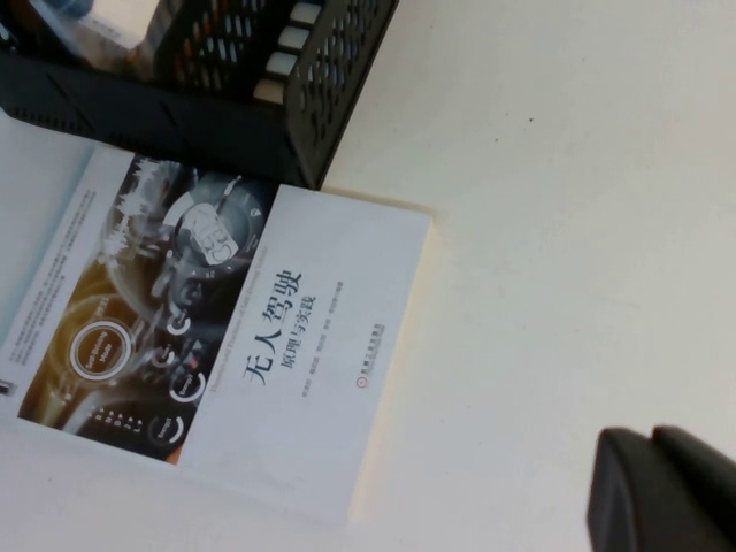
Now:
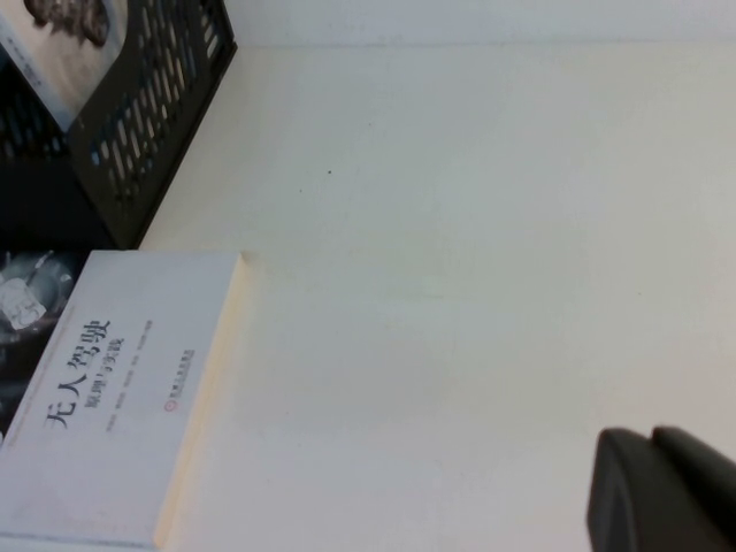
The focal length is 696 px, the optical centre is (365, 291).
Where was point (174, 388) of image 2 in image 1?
[365, 363]
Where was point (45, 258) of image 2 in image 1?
[233, 184]
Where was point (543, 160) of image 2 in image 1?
out of view
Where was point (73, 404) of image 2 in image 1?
[269, 360]
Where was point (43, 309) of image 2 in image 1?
[235, 246]
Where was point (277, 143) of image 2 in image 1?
[477, 69]
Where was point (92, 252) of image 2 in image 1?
[281, 186]
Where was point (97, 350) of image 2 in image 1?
[290, 304]
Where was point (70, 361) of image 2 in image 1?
[265, 312]
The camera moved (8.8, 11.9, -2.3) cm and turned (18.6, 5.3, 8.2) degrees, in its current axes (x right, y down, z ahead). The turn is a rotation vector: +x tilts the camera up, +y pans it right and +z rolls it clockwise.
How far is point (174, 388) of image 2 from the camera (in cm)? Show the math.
In image 1: (365, 363)
Lens distortion: small
Corrected for the turn = (365, 363) rotated by (-18.6, -5.3, -8.2) degrees = (326, 612)
Shift in y = 612 − 388 = 224 px
Pixels from centre = 612 − 291 = 321 px
Depth = (focal length × move down − pixels from centre × move ahead) ÷ shift = (696 × 11.9 − 321 × (-2.3)) ÷ 224 = (8282.4 − (-738.3)) ÷ 224 = 9020.7 ÷ 224 = 40.3 cm
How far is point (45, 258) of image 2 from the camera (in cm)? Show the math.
In image 1: (233, 184)
Lens distortion: small
Corrected for the turn = (233, 184) rotated by (-18.6, -5.3, -8.2) degrees = (165, 437)
Shift in y = 437 − 258 = 179 px
Pixels from centre = 437 − 291 = 146 px
Depth = (focal length × move down − pixels from centre × move ahead) ÷ shift = (696 × 11.9 − 146 × (-2.3)) ÷ 179 = (8282.4 − (-335.8)) ÷ 179 = 8618.2 ÷ 179 = 48.1 cm
